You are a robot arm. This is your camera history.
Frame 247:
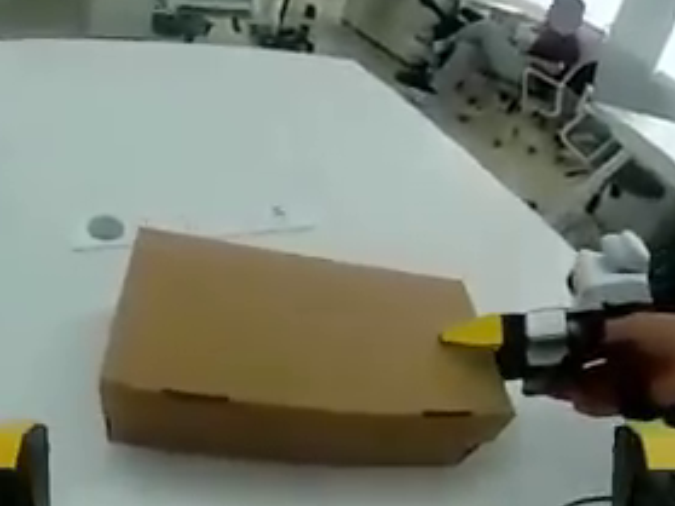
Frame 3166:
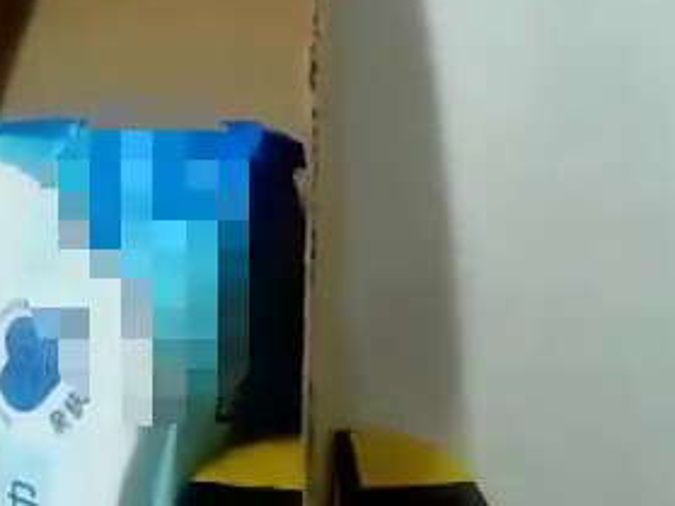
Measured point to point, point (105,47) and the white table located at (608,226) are 0.2 m apart.
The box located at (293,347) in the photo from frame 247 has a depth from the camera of 0.4 m.
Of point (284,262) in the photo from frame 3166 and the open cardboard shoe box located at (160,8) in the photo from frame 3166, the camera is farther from the open cardboard shoe box located at (160,8) in the photo from frame 3166.
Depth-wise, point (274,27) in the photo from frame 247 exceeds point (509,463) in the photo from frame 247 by 3.1 m.
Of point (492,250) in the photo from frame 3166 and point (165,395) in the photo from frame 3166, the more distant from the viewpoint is point (492,250) in the photo from frame 3166.
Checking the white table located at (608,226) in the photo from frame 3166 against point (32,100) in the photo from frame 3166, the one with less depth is the white table located at (608,226) in the photo from frame 3166.
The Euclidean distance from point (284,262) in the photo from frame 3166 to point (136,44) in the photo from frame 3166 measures 0.1 m.
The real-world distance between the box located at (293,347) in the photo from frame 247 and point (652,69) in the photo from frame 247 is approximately 5.3 m.
